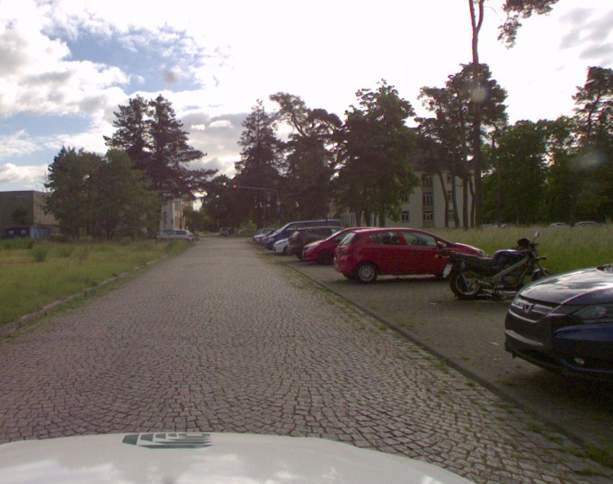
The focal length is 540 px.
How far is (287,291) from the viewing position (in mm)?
12633

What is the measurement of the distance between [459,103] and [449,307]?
173 ft

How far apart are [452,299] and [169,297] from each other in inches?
226

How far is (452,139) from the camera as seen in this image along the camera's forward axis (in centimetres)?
8290

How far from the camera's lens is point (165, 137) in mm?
70979

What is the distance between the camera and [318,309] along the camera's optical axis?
10.3m

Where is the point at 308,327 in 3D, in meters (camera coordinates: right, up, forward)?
(-0.03, -1.23, 8.20)

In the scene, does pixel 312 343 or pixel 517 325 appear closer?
pixel 517 325

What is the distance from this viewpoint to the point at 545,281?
600 centimetres

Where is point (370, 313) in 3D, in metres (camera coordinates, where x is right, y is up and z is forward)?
(1.02, -1.25, 10.25)

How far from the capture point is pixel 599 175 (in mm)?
84091

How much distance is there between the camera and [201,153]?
255ft

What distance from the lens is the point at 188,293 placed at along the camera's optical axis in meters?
12.2

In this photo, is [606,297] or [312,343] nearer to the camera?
[606,297]

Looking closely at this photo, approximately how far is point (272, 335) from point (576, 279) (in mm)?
3470

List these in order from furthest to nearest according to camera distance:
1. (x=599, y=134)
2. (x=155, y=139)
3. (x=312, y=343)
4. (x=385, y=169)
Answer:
(x=599, y=134)
(x=155, y=139)
(x=385, y=169)
(x=312, y=343)

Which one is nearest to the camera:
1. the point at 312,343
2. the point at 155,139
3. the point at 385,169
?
the point at 312,343

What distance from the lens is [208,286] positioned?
1338cm

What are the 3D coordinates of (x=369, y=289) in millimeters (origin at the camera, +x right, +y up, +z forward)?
(1381, -1135, 13976)

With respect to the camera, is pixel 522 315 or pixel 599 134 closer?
pixel 522 315

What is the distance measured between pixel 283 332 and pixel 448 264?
5082 millimetres

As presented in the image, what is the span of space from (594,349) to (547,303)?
615 millimetres

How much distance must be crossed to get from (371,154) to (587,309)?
5414 centimetres
